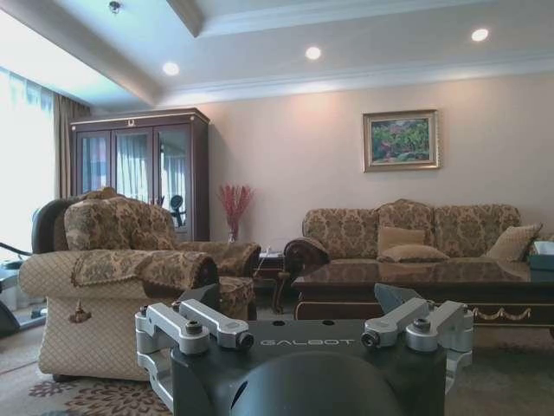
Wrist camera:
Relative to the camera, point (283, 265) sits at a depth of 3.0 m.
Relative to the camera, point (411, 132) sits at a depth of 3.7 m.
Relative to the camera, point (432, 159) sits at a depth of 3.6 m.
Relative to the camera, point (465, 214) sits at a depth of 3.3 m.
Relative to the camera, point (100, 101) sits at a depth of 4.1 m.
Relative to the camera, point (290, 295) sits at a depth of 3.1 m.
The Euclidean distance from point (290, 295) to point (100, 101) measures 3.2 m.
